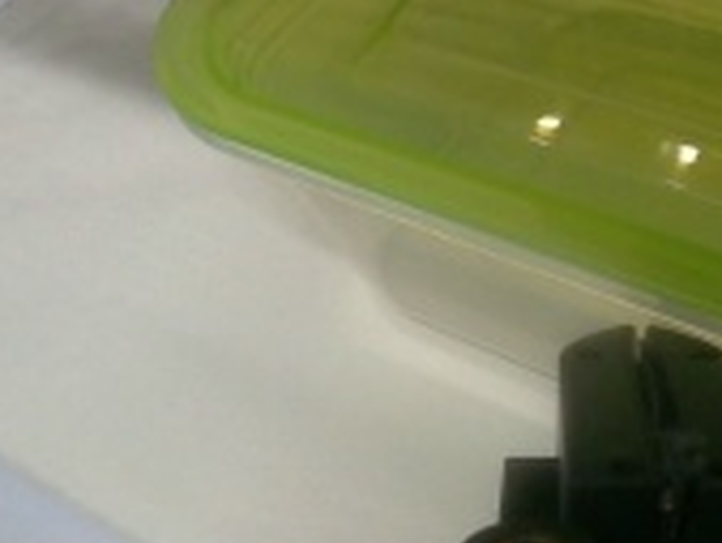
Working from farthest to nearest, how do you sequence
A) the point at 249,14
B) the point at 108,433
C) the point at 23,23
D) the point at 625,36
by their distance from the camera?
the point at 23,23, the point at 625,36, the point at 108,433, the point at 249,14

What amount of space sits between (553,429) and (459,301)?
0.026m

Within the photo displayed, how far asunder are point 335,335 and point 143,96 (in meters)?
0.080

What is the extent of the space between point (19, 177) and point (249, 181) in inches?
1.91

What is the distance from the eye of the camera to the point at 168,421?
6.03 inches

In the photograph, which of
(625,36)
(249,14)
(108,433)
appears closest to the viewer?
(249,14)

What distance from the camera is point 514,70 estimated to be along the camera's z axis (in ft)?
0.599

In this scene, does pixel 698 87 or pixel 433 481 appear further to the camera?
pixel 698 87

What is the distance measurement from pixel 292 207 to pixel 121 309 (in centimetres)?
3.4

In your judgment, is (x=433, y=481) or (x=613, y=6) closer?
(x=433, y=481)

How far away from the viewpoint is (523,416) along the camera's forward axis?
0.135 metres

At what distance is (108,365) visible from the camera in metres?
0.164

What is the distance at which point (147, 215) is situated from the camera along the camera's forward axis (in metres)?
0.184

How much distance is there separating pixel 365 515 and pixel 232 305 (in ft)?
0.157

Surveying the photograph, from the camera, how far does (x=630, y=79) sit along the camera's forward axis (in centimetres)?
17.7

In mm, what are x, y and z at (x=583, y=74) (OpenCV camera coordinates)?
(43, -38, 180)

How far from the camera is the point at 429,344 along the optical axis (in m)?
0.148

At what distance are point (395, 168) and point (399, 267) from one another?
4.8cm

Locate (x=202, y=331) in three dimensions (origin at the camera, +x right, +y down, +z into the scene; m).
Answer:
(-0.025, 0.010, 0.163)

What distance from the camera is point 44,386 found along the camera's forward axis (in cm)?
16.4

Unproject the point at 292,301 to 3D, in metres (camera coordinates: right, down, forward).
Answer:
(-0.011, 0.005, 0.162)

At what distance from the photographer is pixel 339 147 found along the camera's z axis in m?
0.109
